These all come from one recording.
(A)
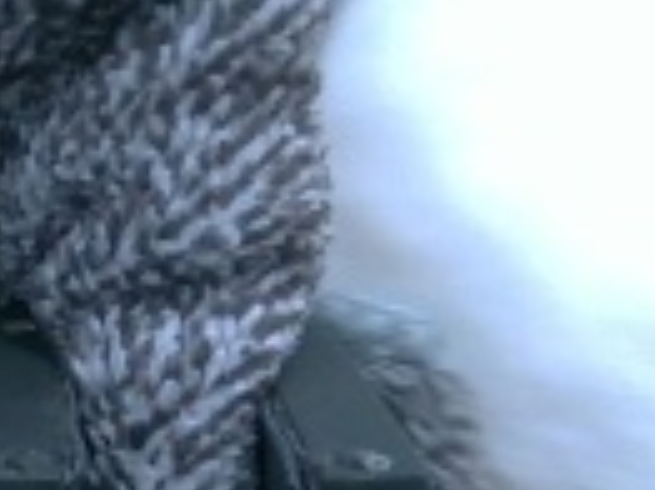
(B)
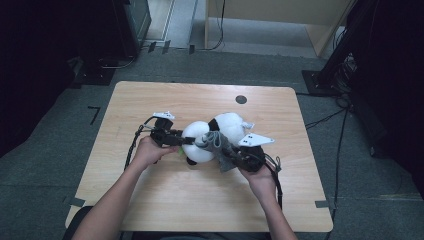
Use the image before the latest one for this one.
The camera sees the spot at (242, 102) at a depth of 8.4cm.
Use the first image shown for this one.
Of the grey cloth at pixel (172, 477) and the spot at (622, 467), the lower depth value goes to the grey cloth at pixel (172, 477).
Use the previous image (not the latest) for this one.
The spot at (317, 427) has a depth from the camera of 7.9cm.
